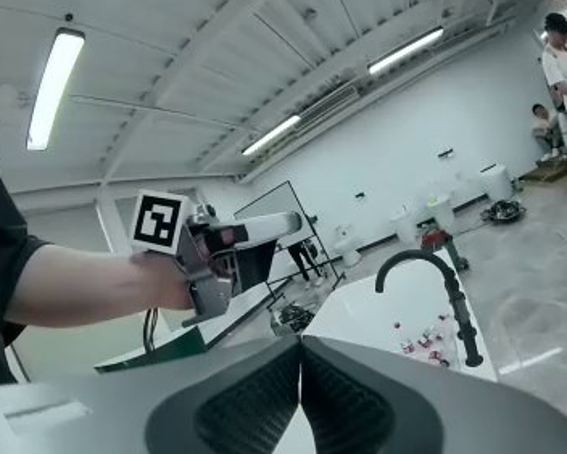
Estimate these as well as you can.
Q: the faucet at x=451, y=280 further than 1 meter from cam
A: no
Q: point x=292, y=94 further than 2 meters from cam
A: yes
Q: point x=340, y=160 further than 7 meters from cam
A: no
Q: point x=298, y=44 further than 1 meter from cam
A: yes
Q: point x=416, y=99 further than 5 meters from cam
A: no
